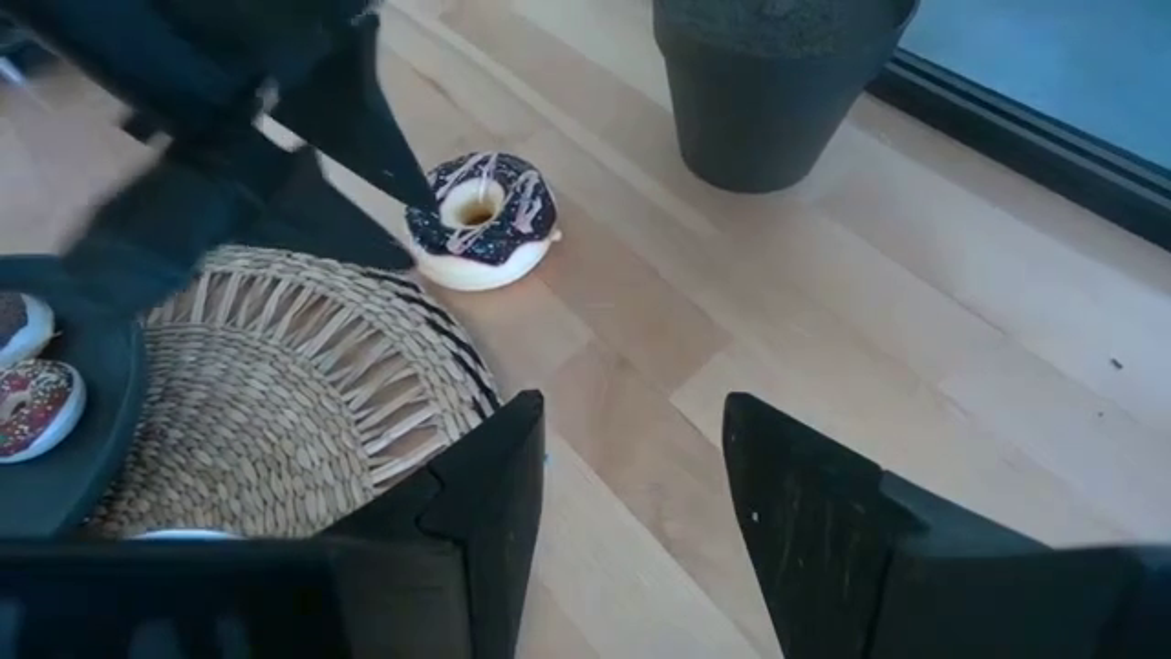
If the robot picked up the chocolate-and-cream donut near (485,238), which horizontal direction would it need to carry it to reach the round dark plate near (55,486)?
left
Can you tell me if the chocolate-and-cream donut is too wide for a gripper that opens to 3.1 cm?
Yep.
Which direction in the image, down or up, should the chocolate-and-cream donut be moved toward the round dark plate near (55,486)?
down
